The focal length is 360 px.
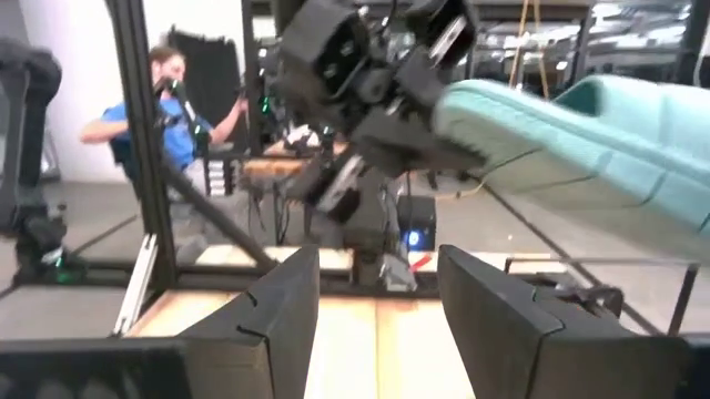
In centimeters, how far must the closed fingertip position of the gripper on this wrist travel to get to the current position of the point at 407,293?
54.5

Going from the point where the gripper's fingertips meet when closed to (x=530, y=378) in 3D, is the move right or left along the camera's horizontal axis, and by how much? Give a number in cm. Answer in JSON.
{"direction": "right", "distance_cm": 2.0}

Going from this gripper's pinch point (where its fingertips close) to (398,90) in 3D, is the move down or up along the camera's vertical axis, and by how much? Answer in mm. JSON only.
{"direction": "up", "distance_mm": 87}

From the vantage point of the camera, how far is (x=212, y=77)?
11.076 feet

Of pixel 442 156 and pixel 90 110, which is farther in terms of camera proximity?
pixel 90 110

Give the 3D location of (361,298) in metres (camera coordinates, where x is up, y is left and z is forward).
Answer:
(-0.179, -0.013, 0.627)

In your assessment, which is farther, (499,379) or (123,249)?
(123,249)

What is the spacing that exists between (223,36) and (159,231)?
11.427 ft

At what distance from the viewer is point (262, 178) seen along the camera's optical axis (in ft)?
5.378

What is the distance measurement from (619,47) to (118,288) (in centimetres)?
527.9

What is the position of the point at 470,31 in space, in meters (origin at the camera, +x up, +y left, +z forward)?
(0.120, -0.086, 0.262)

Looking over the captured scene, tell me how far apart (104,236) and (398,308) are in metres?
3.047

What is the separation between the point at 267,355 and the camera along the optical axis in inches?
2.39

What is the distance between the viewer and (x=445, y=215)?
3.416 m

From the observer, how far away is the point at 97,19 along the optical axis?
329.6 cm

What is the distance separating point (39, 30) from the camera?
129.93 inches

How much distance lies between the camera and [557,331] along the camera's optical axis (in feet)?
0.188

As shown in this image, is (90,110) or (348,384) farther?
(90,110)

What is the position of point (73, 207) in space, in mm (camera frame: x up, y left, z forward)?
(-117, 2687, 3419)

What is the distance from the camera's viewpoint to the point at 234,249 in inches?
30.80

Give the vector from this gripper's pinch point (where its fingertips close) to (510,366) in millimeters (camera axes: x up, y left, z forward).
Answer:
(-14, -19, -42)

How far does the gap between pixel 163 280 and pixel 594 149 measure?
67.3 centimetres

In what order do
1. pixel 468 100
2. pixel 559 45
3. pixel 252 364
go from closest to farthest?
pixel 252 364 → pixel 468 100 → pixel 559 45

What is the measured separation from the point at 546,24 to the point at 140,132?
15.708 ft

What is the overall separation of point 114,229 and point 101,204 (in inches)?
31.44

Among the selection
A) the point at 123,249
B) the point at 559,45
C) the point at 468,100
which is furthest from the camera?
the point at 559,45

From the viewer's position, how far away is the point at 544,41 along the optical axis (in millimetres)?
4170
